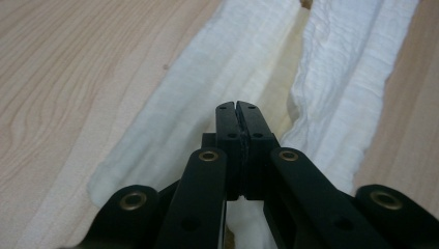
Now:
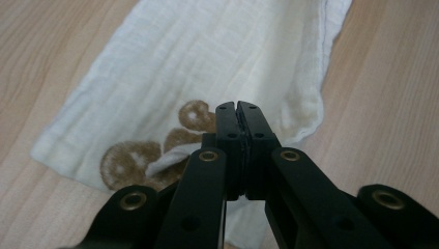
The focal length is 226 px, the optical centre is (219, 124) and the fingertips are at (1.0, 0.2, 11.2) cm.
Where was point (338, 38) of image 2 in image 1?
[389, 79]
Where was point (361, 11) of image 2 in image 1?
[411, 52]
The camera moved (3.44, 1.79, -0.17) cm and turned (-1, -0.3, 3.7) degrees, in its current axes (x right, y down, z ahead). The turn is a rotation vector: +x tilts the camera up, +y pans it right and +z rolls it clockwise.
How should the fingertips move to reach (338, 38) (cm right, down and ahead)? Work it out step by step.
In image 1: (389, 79)
Lens distortion: small
Corrected for the turn = (389, 79) rotated by (1, 0.3, -3.7) degrees = (388, 64)
Shift in x = 388 - 338 = 50 px
Pixels from centre = 388 - 219 = 169 px
Depth = (focal length * move right - pixels from centre * move ahead) / shift = (226 * 3.44 - 169 * (-0.17)) / 50 = (777.44 - (-28.73)) / 50 = 806.17 / 50 = 16.1 cm
Right of the camera = (x - centre x) * depth / focal length = (338 - 219) * 16.1 / 226 = 8.5 cm
Down from the camera = (y - centre y) * depth / focal length = (38 - 124) * 16.1 / 226 = -6.1 cm
Offset = (right, down, depth) - fingertips = (8.5, -6.1, 16.1) - (1.0, 0.2, 11.2) = (7.5, -6.3, 4.9) cm
Between the fingers? no
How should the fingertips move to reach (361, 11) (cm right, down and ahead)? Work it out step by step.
In image 1: (411, 52)
Lens distortion: small
Corrected for the turn = (411, 52) rotated by (1, 0.3, -3.7) degrees = (409, 35)
Shift in x = 409 - 361 = 48 px
Pixels from centre = 409 - 219 = 190 px
Depth = (focal length * move right - pixels from centre * move ahead) / shift = (226 * 3.44 - 190 * (-0.17)) / 48 = (777.44 - (-32.3)) / 48 = 809.74 / 48 = 16.9 cm
Right of the camera: about 10.8 cm
Down from the camera: about -8.5 cm
Offset = (right, down, depth) - fingertips = (10.8, -8.5, 16.9) - (1.0, 0.2, 11.2) = (9.8, -8.7, 5.7) cm
Between the fingers? no
